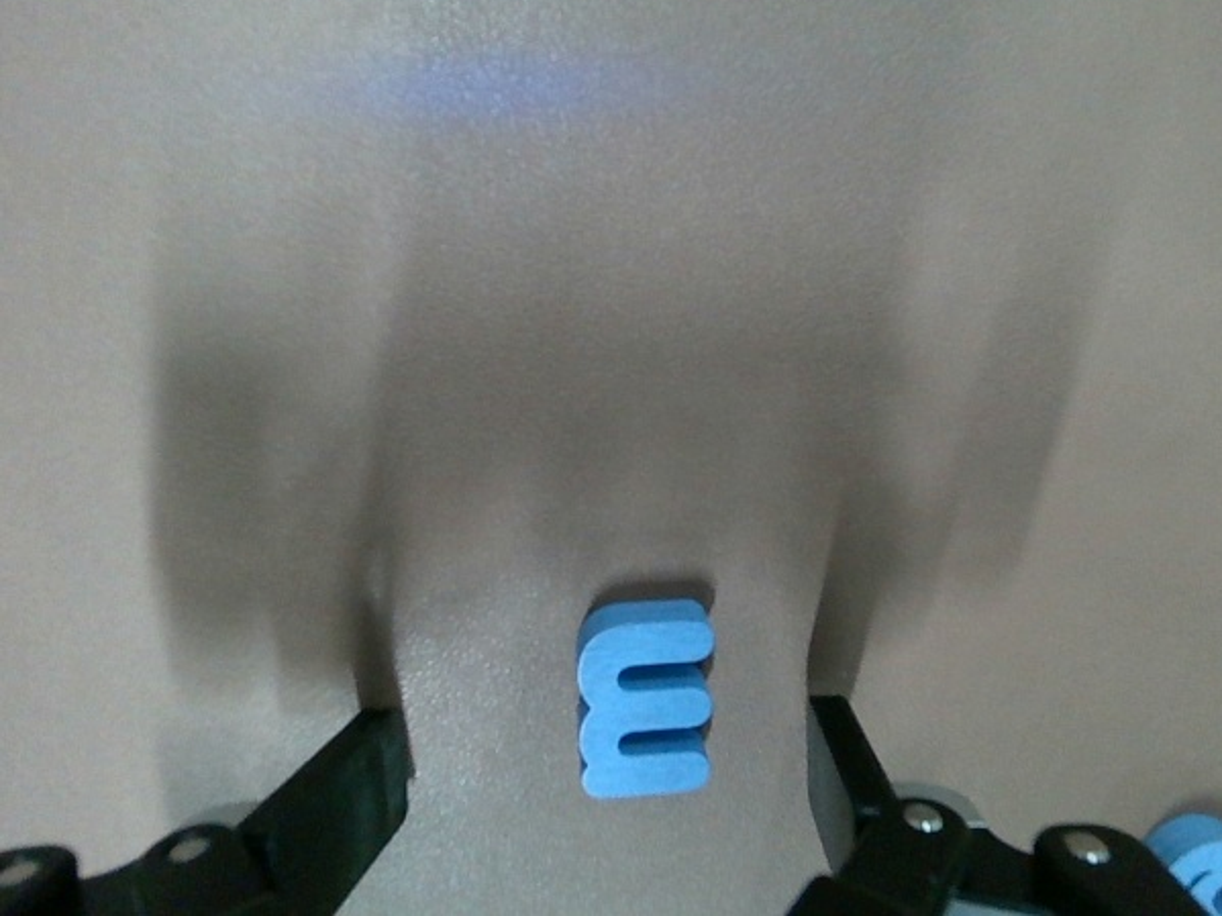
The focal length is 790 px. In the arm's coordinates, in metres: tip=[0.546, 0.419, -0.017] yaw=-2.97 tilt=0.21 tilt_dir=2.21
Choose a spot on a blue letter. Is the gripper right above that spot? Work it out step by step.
Blue letter: pixel (647, 694)
Going straight down, the gripper lands at: (605, 717)
Offset right in the picture ~ 0.008 m
Offset up in the picture ~ 0.020 m
Picture right, in the arm's axes = (cos(yaw), sin(yaw)) = (cos(-2.97), sin(-2.97)) = (-0.985, -0.171)
Picture up, in the arm's axes = (-sin(yaw), cos(yaw)) = (0.171, -0.985)
Move = offset right * picture right + offset up * picture up = 0.008 * (-0.985, -0.171) + 0.020 * (0.171, -0.985) = (-0.004, -0.021) m
New position = tip + move = (0.546, 0.419) + (-0.004, -0.021) = (0.542, 0.398) m
Length of the move = sqrt((-0.004)**2 + (-0.021)**2) = 0.021 m
Lined up (within 0.02 m)? 0.021 >= 0.02, so no
